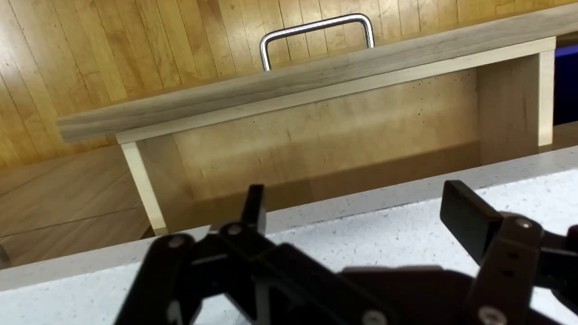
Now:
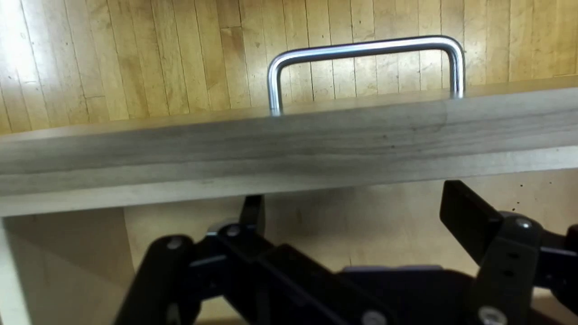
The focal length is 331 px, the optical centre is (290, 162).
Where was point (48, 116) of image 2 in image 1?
[50, 96]
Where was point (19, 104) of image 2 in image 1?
[21, 88]
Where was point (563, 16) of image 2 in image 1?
out of view
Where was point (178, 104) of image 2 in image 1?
[168, 70]
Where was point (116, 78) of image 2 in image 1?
[107, 53]
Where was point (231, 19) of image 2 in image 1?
out of view
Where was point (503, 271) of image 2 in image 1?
on the gripper
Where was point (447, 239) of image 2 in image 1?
[380, 122]
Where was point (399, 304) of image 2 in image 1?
on the gripper
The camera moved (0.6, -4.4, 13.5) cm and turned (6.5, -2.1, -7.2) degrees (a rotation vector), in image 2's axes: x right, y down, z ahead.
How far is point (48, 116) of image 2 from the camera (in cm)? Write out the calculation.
Match in image 1: (50, 96)
Lens distortion: small
Without the rotation = (50, 96) rotated by (-6.5, 2.1, 7.2) degrees = (80, 108)
Disparity in x = 80 - 48 = 32 px
Pixels from centre = 80 - 290 = -210 px
Depth = (focal length * move right - pixels from centre * move ahead) / disparity = (331 * 0.6 - (-210) * 13.5) / 32 = (198.6 - (-2835)) / 32 = 3033.6 / 32 = 94.8 cm
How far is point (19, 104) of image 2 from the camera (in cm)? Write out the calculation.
Match in image 1: (21, 88)
Lens distortion: small
Without the rotation = (21, 88) rotated by (-6.5, 2.1, 7.2) degrees = (55, 98)
Disparity in x = 55 - 19 = 36 px
Pixels from centre = 55 - 290 = -235 px
Depth = (focal length * move right - pixels from centre * move ahead) / disparity = (331 * 0.6 - (-235) * 13.5) / 36 = (198.6 - (-3172.5)) / 36 = 3371.1 / 36 = 93.6 cm
